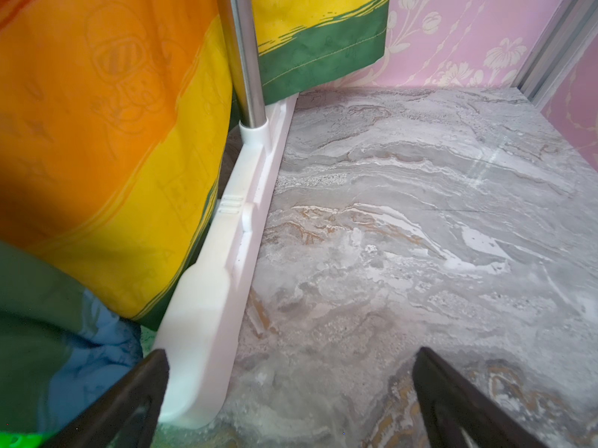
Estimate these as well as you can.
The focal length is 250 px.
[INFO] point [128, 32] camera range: 9.9 cm
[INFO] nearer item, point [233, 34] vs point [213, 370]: point [213, 370]
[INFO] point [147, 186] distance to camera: 11.4 cm
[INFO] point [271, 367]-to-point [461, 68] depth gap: 22.0 cm
